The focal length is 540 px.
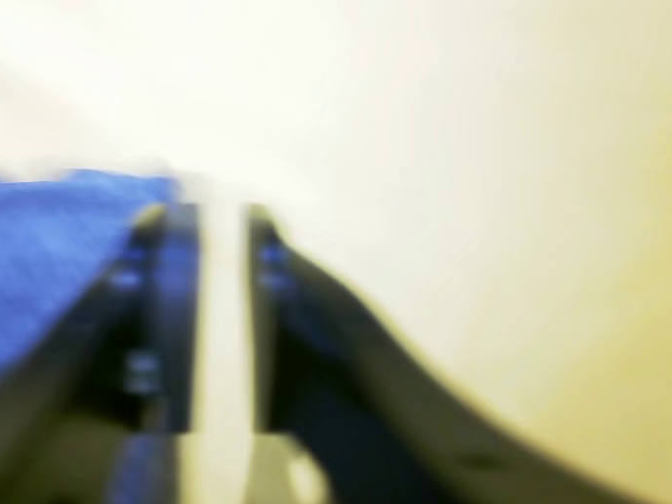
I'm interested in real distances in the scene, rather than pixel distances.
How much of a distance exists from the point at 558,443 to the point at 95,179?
204 mm

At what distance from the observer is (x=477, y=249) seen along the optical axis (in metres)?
0.212

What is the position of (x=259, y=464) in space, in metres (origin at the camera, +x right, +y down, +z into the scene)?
(-0.030, 0.083, 0.205)

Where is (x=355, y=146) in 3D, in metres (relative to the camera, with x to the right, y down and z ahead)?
(0.007, -0.042, 0.219)

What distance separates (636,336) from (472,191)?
7.5cm

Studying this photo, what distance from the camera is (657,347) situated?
0.205 meters

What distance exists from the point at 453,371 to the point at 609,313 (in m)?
0.057

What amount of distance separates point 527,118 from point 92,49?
7.29 inches

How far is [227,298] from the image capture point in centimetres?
21.5

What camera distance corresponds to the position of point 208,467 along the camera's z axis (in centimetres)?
20.6

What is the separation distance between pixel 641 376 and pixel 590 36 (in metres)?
0.124

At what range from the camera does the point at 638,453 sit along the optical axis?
20.1cm

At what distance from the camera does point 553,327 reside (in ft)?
0.680

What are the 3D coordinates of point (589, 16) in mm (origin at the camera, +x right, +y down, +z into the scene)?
(92, -87, 220)

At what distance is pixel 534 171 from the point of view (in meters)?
0.214

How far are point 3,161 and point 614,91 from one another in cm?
25.2

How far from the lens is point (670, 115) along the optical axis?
0.214 m

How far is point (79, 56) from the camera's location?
23.2 cm
